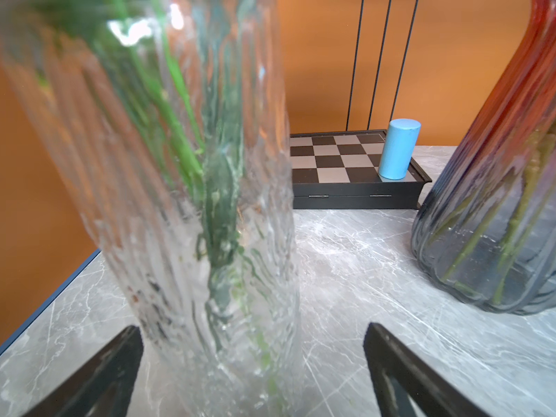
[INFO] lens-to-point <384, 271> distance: 23 cm
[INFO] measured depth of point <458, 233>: 19 cm
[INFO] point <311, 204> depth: 31 cm
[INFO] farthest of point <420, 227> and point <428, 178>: Point <428, 178>
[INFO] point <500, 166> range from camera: 16 cm
